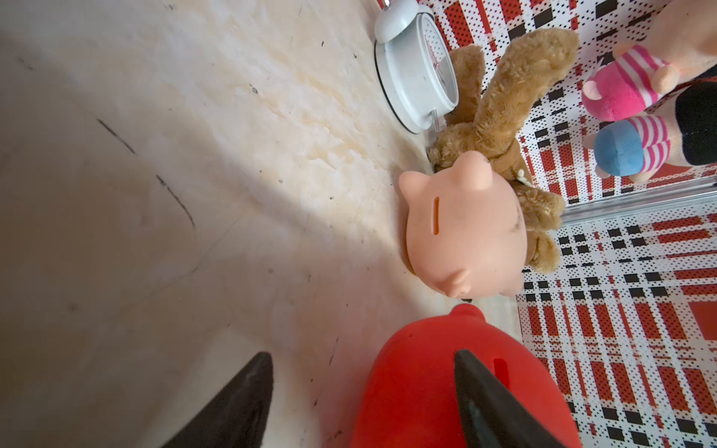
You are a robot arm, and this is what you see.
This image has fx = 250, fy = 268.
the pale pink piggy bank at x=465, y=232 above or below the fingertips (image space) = above
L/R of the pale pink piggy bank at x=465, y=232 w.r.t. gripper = right
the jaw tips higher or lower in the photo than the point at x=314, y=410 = higher
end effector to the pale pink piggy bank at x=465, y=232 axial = 10.3 cm
